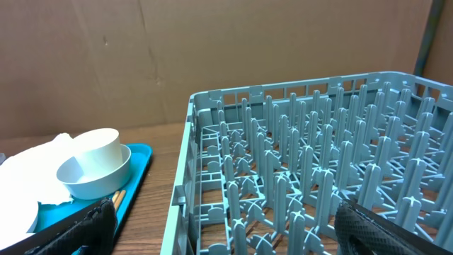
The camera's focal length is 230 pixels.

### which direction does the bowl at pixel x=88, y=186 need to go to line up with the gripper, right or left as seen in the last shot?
right

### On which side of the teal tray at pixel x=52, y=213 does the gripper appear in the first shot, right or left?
right

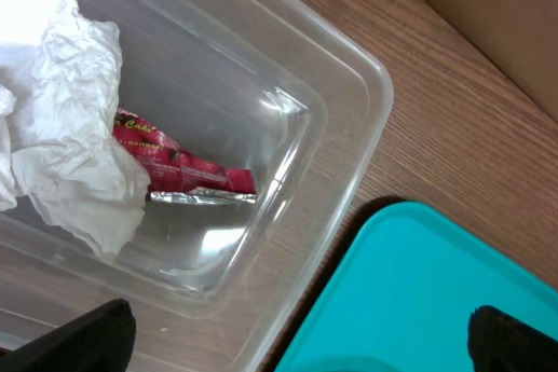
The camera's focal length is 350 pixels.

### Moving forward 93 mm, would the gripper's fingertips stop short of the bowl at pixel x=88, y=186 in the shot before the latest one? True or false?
true

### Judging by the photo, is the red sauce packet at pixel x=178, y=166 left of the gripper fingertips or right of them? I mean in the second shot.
left

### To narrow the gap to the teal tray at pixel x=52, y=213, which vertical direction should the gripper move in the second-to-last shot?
down

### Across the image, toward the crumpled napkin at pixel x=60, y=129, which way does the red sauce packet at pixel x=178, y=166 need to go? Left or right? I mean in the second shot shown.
left

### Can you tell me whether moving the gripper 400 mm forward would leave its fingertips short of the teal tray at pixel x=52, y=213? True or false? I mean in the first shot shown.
false

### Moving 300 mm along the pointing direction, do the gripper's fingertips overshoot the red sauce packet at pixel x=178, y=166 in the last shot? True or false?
true

